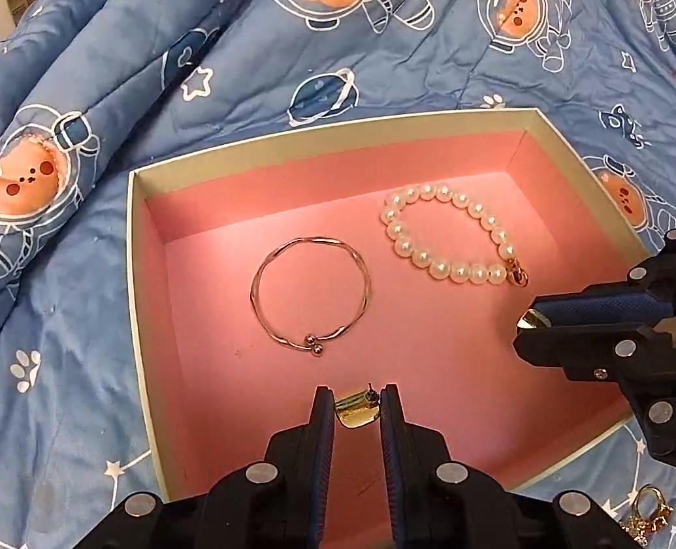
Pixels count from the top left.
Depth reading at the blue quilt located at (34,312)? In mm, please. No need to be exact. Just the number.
150

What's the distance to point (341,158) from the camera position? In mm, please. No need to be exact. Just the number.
175

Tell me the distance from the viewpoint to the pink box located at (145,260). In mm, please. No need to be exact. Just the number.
136

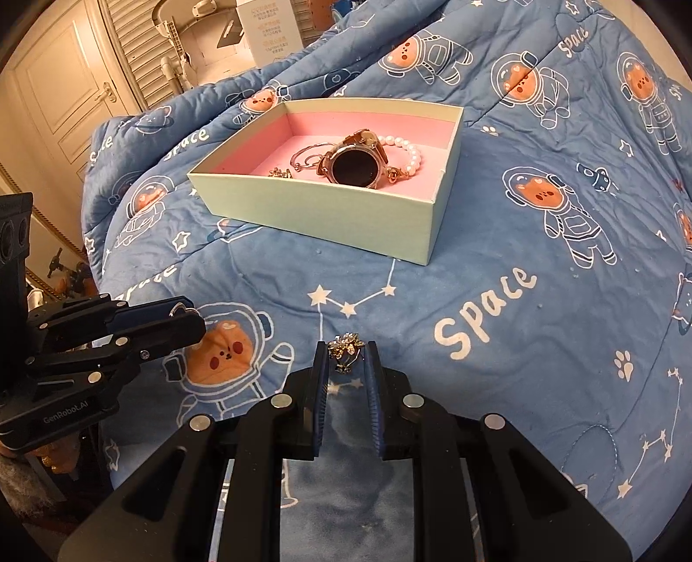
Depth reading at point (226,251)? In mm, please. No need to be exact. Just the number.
191

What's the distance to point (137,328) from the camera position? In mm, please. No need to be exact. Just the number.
104

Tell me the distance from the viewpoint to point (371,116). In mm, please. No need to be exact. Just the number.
233

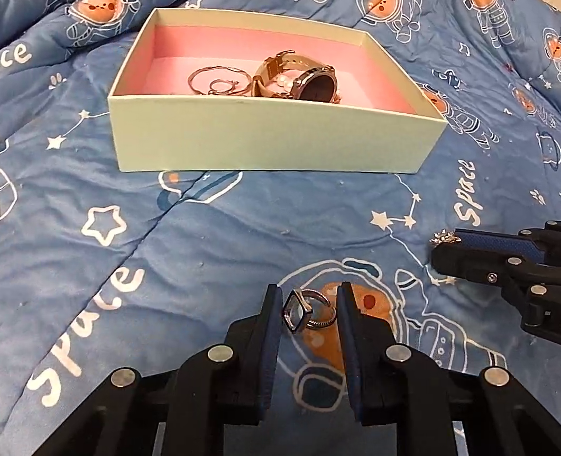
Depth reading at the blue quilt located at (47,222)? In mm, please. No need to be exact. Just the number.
130

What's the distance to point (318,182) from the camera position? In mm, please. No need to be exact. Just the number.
189

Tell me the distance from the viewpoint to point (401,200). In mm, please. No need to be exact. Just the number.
195

